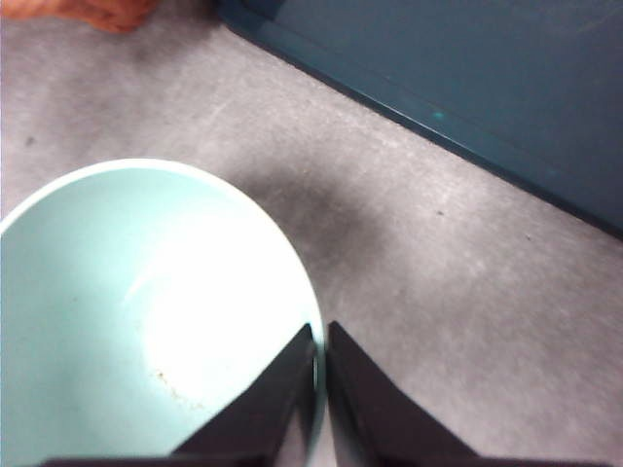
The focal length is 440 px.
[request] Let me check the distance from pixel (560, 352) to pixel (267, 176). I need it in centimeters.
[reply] About 13.5 cm.
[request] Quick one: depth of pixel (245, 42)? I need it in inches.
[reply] Roughly 8.2 in from the viewpoint.
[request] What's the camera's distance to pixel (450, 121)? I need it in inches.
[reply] Maybe 7.1 in.
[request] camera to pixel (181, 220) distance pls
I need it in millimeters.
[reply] Somewhere near 163 mm.
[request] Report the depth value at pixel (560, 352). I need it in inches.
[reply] Around 6.4 in.
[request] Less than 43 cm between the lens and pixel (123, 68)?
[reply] Yes
